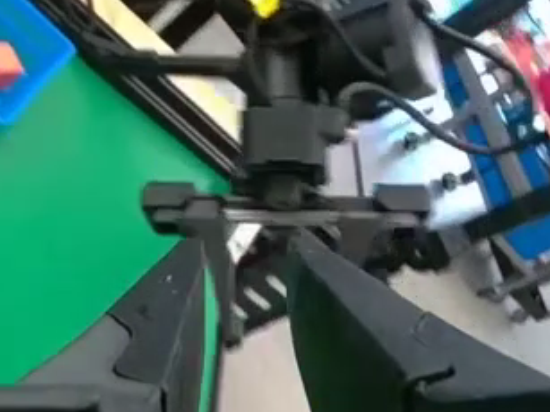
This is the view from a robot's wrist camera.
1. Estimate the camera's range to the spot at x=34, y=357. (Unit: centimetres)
Around 40.2 centimetres
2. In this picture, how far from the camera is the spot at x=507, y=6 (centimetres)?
Around 57.3 centimetres
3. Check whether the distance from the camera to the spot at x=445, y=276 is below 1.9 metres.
No
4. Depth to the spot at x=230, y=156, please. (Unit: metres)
Around 0.743 metres
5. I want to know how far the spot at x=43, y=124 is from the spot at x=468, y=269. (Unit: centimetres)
Around 352.7 centimetres
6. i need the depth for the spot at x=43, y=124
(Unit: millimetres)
Around 523 millimetres
